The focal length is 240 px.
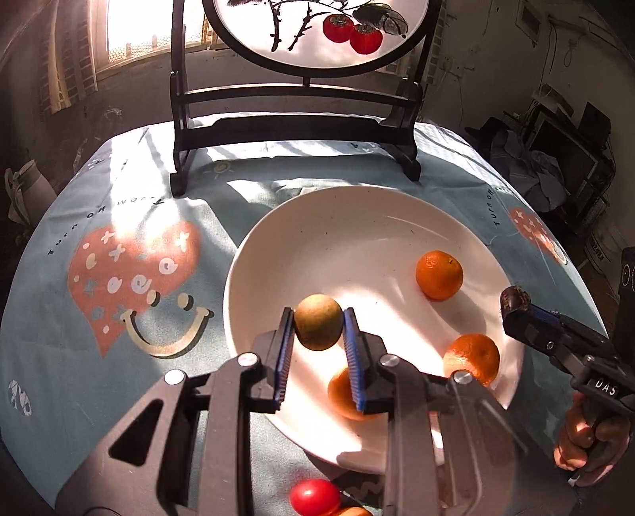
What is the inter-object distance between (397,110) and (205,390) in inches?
17.25

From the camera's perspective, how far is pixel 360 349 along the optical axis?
0.279ft

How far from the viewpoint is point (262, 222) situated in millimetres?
196

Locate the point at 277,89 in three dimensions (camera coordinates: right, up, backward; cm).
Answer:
(-5.3, 21.2, -26.6)

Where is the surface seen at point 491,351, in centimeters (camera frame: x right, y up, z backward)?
(12.2, -7.0, -12.9)

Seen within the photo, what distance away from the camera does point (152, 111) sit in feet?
2.119

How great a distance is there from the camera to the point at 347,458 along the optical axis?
94 mm

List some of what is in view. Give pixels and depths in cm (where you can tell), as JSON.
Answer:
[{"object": "round painted screen", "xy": [294, 135], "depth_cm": 32.2}, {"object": "light blue tablecloth", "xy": [79, 357]}, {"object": "white plate", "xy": [278, 242], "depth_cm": 20.1}, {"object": "small olive-brown fruit", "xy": [318, 326], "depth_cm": 10.6}, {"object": "red tomato", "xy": [316, 496]}]

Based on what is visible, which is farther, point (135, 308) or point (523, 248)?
point (523, 248)

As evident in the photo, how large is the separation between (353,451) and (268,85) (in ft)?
1.235

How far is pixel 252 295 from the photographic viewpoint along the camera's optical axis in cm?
16.6

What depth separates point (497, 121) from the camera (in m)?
0.807

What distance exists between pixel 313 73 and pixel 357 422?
0.370 metres

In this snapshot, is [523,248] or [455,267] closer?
[455,267]

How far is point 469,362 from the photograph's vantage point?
0.127 m

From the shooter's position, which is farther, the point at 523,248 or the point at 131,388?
the point at 523,248

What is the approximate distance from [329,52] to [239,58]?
644mm

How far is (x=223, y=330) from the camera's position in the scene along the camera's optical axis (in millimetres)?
166
